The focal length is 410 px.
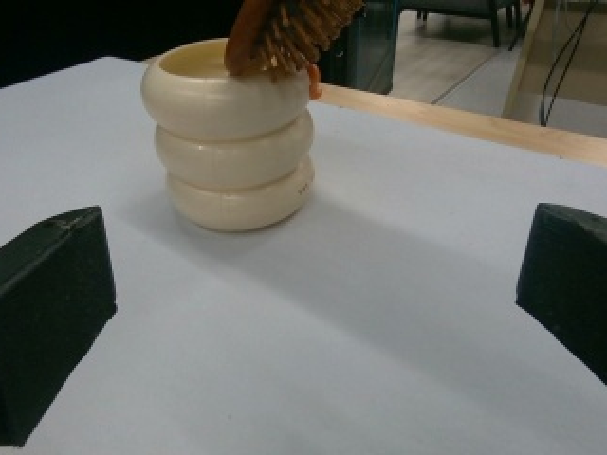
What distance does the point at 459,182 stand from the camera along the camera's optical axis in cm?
30.9

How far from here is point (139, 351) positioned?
198 mm

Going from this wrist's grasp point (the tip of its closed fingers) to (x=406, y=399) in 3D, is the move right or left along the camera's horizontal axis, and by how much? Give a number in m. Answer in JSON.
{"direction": "right", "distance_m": 0.040}

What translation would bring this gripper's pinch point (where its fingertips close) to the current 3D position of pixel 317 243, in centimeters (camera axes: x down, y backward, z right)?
(0.4, -14.7, 0.5)

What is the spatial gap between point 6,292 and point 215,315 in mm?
161

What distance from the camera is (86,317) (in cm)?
7.7

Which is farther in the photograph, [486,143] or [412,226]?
[486,143]

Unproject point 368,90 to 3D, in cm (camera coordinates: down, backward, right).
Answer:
(-64.9, -195.8, 30.7)

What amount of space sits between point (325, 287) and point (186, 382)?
0.286 ft

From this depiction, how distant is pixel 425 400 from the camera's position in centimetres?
17.7

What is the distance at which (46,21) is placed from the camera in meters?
1.082

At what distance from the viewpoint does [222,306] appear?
0.723 feet

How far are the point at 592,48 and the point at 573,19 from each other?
97mm

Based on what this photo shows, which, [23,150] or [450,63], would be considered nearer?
[23,150]

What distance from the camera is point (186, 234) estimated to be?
0.268 metres

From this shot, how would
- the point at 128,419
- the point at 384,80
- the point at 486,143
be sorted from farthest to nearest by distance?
the point at 384,80, the point at 486,143, the point at 128,419

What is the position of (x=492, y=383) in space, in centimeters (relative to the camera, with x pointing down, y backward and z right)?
(6.8, -18.3, 8.2)

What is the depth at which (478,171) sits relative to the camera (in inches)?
12.64

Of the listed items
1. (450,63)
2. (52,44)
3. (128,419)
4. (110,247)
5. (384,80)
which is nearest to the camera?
(128,419)

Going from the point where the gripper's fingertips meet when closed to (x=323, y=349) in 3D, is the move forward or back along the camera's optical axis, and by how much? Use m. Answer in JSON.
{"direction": "forward", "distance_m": 0.085}

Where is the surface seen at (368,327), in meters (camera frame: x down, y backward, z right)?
(0.050, -0.208, 0.032)

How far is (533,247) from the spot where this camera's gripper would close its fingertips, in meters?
0.051

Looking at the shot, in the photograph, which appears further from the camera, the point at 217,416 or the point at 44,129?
the point at 44,129

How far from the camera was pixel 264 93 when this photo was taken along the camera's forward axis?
217 millimetres

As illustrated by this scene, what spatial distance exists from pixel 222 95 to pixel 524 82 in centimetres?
143.0

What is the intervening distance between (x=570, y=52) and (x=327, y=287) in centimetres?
135.8

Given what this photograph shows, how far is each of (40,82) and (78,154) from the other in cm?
24.2
